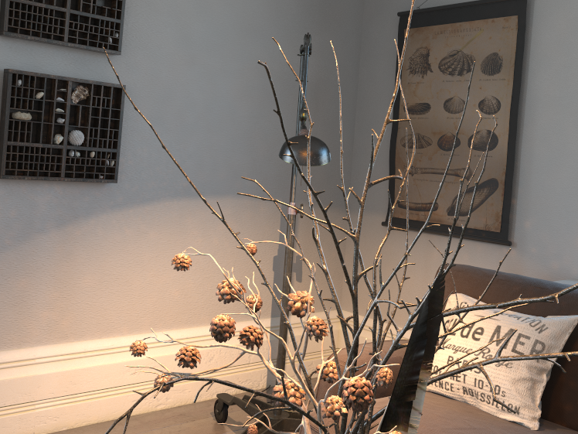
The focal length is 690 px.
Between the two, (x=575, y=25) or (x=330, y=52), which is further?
(x=330, y=52)

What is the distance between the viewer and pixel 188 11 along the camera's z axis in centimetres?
312

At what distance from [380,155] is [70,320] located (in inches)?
70.1

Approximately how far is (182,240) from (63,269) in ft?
1.84

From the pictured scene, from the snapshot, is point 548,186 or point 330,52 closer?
point 548,186

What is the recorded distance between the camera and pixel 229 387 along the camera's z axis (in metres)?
3.46

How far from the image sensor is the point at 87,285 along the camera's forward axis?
2976mm

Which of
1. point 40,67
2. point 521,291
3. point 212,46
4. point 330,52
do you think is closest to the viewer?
point 521,291

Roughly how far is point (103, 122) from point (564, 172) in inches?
77.8

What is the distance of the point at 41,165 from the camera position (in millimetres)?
2766

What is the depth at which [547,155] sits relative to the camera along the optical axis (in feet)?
9.65

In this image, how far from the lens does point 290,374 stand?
3706mm

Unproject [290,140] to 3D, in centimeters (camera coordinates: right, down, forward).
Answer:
(1, -22, 194)

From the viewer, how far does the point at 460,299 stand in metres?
2.47

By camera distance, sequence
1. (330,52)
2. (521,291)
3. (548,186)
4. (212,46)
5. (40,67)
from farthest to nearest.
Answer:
(330,52) → (212,46) → (548,186) → (40,67) → (521,291)

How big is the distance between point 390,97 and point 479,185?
774 mm

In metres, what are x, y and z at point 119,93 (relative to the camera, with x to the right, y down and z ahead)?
(-0.71, -0.52, 2.91)

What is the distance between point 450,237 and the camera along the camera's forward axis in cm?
85

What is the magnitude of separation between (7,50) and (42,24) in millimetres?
166

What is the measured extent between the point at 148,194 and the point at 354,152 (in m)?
1.28

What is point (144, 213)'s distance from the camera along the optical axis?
10.2 ft

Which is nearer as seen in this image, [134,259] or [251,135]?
[134,259]

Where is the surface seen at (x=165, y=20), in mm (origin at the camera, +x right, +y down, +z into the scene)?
(-549, -876, 3060)
